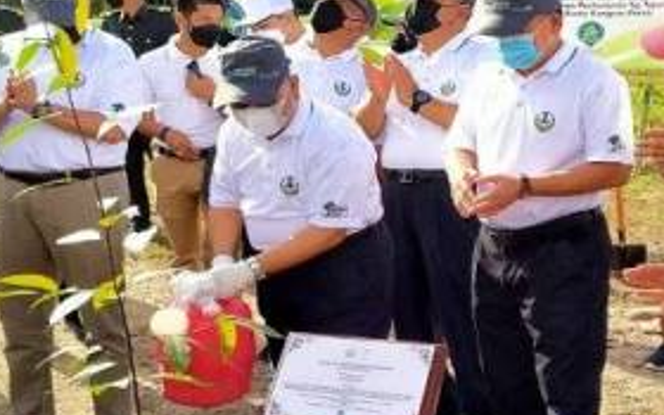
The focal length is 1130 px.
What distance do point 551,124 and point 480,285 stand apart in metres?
0.64

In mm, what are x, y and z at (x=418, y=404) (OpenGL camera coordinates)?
(221, -501, -2882)

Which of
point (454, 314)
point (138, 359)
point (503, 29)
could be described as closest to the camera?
point (503, 29)

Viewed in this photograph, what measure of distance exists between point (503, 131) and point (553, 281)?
530 mm

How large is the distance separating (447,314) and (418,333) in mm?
387

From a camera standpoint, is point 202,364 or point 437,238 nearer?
point 202,364

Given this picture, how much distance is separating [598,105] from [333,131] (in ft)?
2.81

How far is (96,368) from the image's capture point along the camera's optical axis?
280 cm

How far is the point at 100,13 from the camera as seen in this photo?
9808mm

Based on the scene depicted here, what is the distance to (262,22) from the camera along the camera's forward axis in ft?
21.4

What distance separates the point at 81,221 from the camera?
460 centimetres

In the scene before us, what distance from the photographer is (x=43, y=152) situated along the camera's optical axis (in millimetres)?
4658

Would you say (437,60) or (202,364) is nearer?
(202,364)

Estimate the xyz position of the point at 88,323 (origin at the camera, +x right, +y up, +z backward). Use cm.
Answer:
(-99, -47, -463)

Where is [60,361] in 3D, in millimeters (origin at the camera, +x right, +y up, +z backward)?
(-1441, -817, -6037)

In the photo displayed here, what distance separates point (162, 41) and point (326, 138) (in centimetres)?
547

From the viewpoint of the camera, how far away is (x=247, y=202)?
387 centimetres

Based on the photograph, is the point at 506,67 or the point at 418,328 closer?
the point at 506,67

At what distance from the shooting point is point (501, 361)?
390cm

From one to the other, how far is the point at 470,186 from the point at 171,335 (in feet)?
4.12

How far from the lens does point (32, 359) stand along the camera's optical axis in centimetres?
486

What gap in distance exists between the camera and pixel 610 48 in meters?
7.87

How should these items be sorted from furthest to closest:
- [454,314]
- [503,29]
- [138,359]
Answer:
[138,359] > [454,314] > [503,29]
